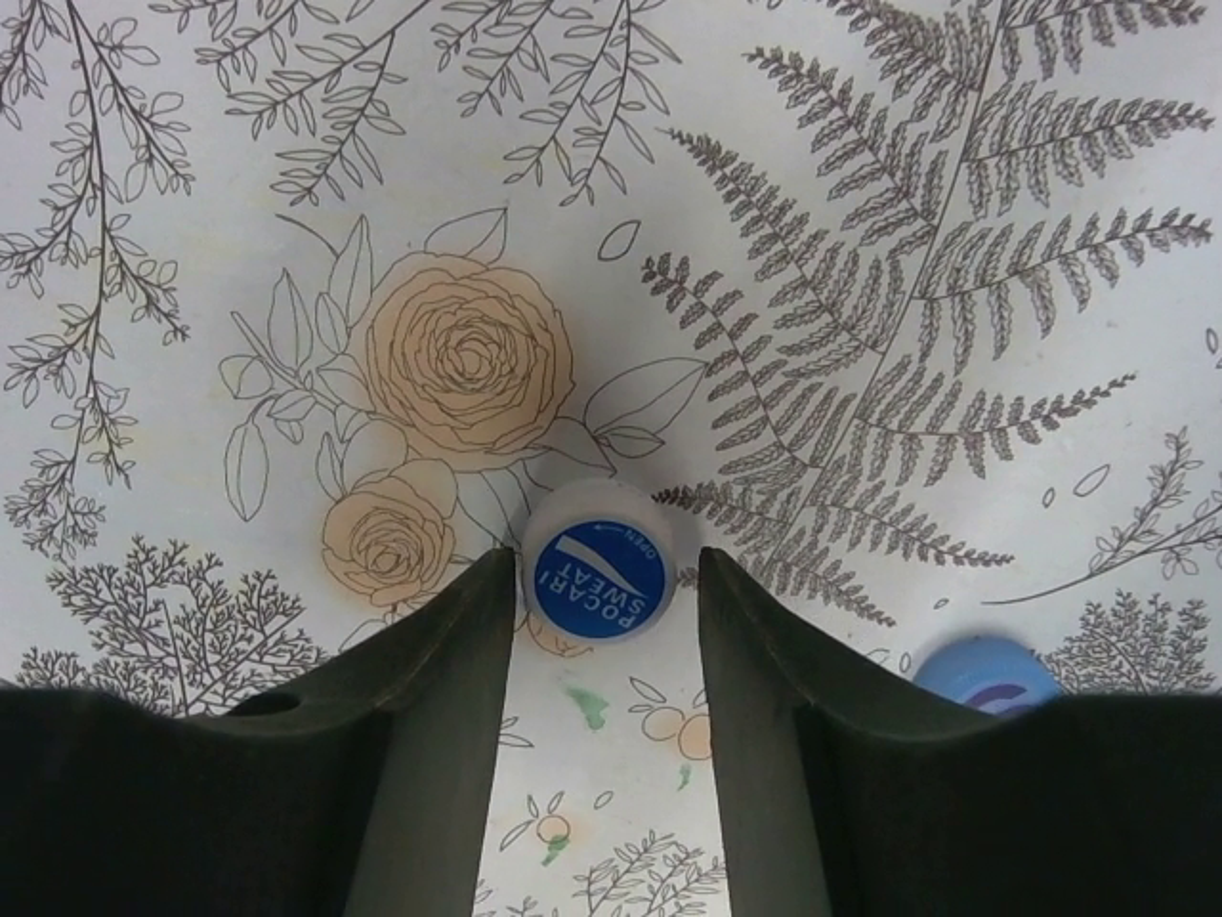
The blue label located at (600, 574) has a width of 0.9 inches.
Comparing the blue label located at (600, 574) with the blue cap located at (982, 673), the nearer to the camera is the blue label.
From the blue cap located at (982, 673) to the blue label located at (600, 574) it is 3.5 inches.
